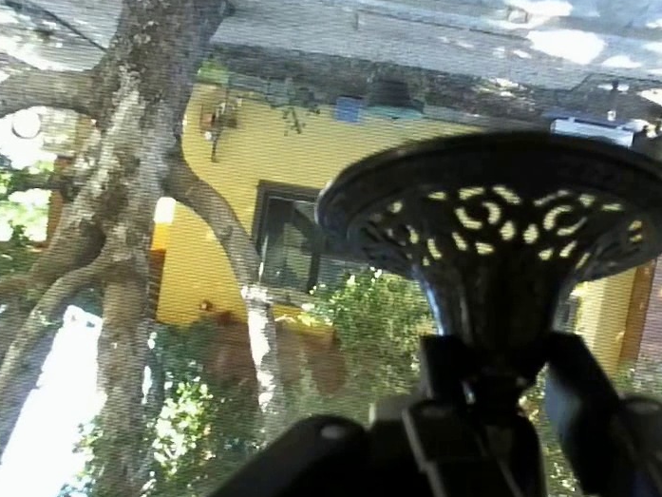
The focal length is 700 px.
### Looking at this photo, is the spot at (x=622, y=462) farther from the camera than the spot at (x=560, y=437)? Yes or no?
no

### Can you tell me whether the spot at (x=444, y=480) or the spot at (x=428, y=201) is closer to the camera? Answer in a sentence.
In the depth comparison of the spot at (x=444, y=480) and the spot at (x=428, y=201), the closer one is the spot at (x=444, y=480).

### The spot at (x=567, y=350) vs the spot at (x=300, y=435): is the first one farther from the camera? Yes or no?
yes

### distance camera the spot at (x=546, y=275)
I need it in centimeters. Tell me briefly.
The spot at (x=546, y=275) sits 15 cm from the camera.

